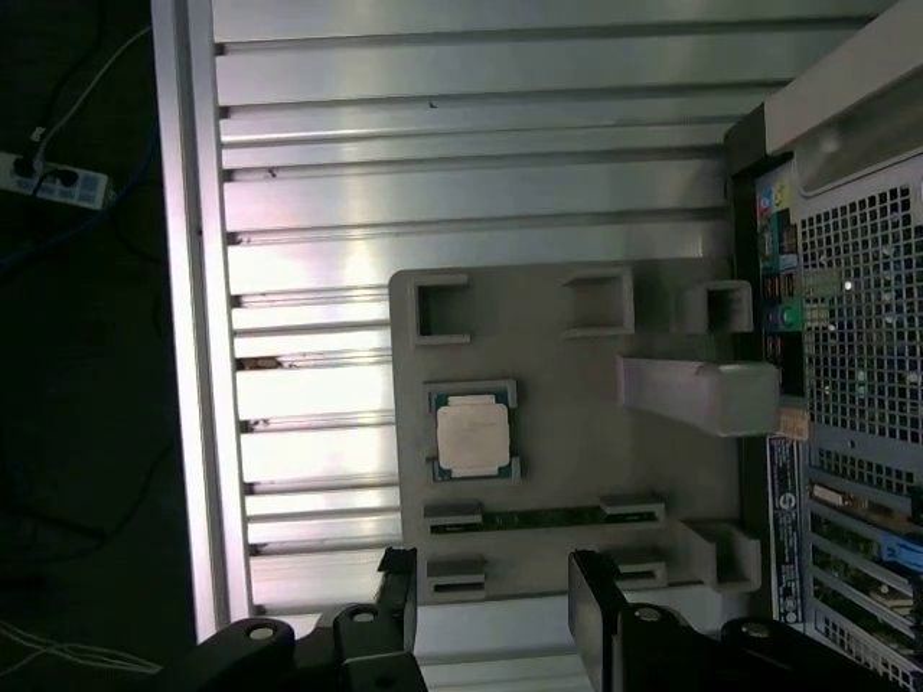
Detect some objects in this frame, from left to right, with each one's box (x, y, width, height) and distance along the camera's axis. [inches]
- white power strip: [0, 151, 110, 59]; 44.4 in
- gray plastic tray: [389, 260, 349, 343]; 14.1 in

